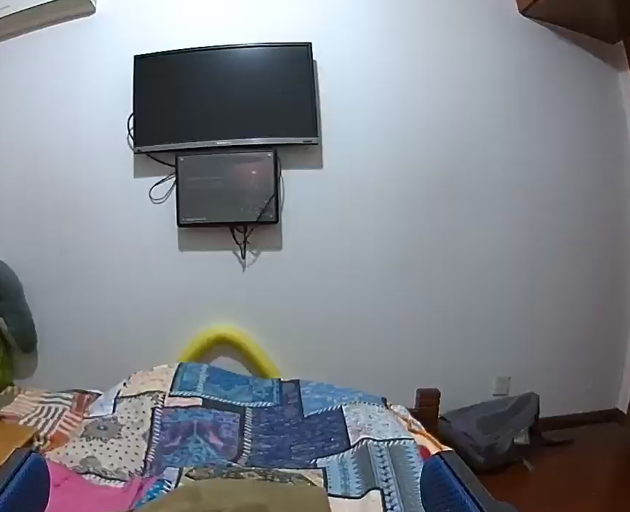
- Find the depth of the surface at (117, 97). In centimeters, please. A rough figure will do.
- 170 cm.
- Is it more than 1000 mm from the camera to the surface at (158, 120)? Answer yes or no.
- Yes.
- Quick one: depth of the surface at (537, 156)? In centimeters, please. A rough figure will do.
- 188 cm.
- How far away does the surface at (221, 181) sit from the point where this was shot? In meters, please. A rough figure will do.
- 1.68 m.
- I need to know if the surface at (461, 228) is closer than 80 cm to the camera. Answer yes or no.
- No.
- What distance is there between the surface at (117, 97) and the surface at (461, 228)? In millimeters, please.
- 1559 mm.
